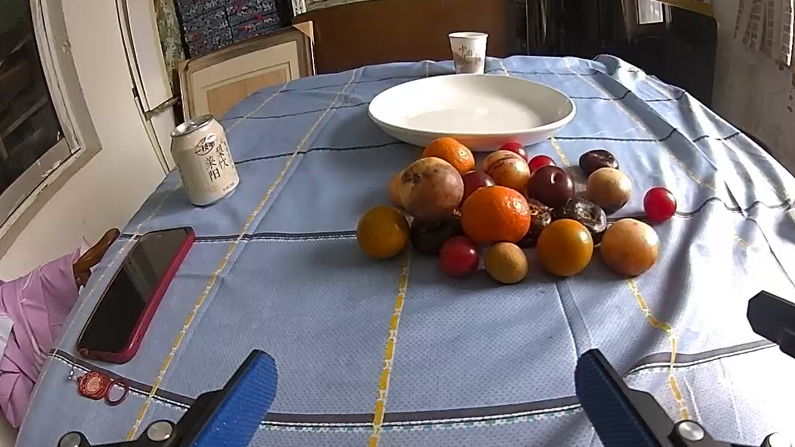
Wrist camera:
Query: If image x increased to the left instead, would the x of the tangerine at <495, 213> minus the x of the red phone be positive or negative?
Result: negative
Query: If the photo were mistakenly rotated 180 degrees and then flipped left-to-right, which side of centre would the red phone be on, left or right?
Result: left
